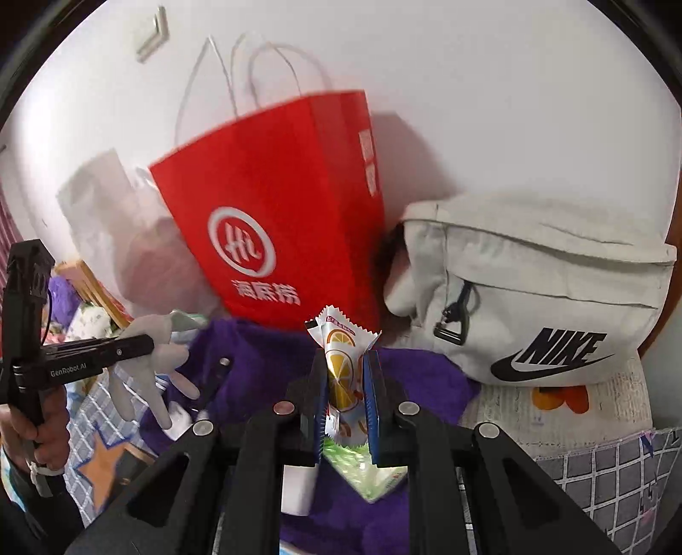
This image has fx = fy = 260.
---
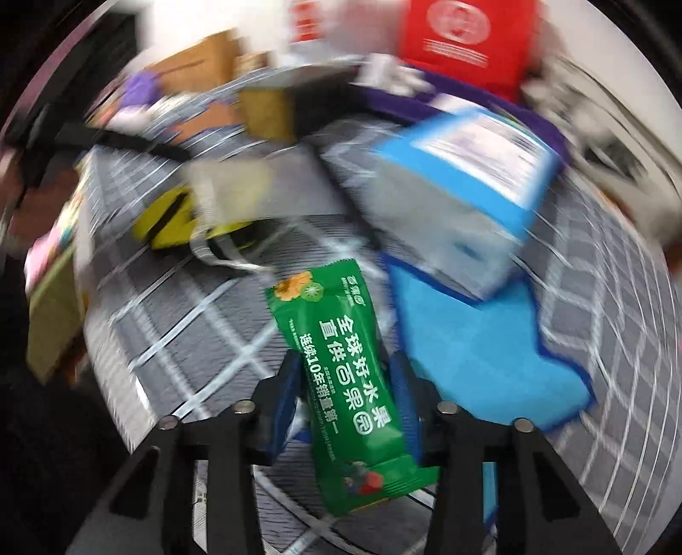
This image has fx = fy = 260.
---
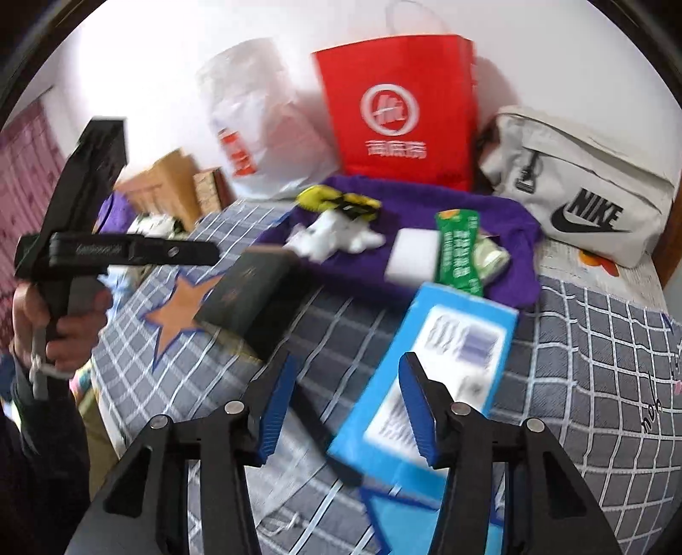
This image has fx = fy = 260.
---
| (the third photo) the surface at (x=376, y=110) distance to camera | 33 centimetres |
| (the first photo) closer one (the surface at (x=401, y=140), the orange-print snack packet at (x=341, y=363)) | the orange-print snack packet at (x=341, y=363) |
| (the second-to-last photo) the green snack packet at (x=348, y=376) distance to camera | 10 centimetres |
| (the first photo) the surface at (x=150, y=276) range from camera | 30 centimetres |
